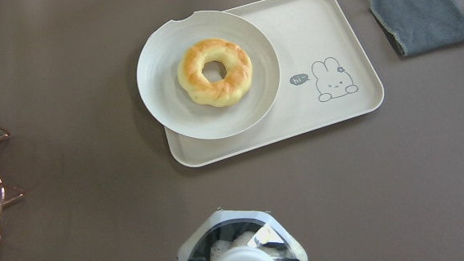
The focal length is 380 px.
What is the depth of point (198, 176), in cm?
49.9
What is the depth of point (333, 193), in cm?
48.5
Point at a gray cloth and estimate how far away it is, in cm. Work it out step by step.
Pixel: (418, 14)
Edges: (380, 24), (456, 3)
Span in the image = √((456 − 380)² + (24 − 3)²) = 79 px
Actual span ≈ 12.8 cm
Distance from the camera = focal length × actual span ÷ span in the image = 380 × 12.8 ÷ 79 = 61.6 cm
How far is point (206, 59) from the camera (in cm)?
53.7
